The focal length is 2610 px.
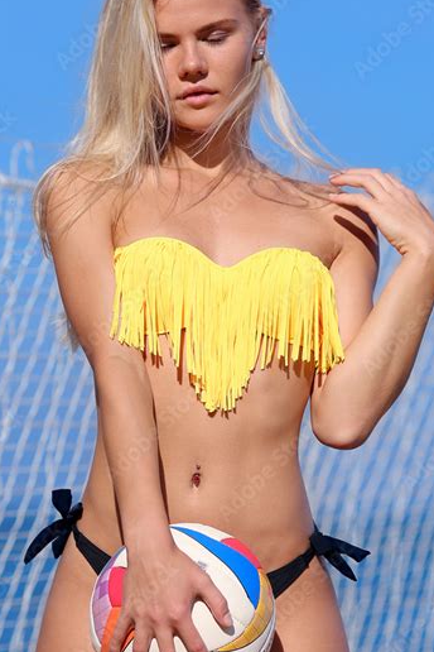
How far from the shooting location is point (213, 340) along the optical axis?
5.57 meters

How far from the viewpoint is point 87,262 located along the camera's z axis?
5.53m

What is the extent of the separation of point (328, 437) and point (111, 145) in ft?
2.72

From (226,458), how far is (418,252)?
0.62 meters

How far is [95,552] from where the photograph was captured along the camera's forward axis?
5480 millimetres

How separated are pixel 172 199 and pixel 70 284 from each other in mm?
362

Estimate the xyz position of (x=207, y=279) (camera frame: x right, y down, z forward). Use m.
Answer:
(-0.02, -0.10, 5.58)

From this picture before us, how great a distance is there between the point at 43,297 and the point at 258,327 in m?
6.50

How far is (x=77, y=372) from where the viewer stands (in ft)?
41.0

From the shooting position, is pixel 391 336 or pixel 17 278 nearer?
pixel 391 336

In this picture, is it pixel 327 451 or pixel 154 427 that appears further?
pixel 327 451

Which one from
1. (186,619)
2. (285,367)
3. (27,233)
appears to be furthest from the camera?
(27,233)

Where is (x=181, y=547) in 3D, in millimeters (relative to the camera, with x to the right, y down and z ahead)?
(-69, 426, 5020)

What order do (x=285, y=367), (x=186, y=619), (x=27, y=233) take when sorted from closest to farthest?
1. (x=186, y=619)
2. (x=285, y=367)
3. (x=27, y=233)

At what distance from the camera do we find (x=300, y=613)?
546 cm

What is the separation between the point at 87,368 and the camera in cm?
1270

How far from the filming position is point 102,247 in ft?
18.2

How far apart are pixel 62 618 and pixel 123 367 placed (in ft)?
1.78

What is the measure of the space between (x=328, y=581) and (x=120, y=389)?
0.71 m

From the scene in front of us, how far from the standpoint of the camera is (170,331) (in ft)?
18.2

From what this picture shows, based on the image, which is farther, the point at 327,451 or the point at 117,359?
the point at 327,451

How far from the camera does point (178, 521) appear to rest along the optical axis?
545 centimetres

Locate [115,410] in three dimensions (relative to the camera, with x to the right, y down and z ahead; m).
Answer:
(-0.21, 0.17, 5.28)
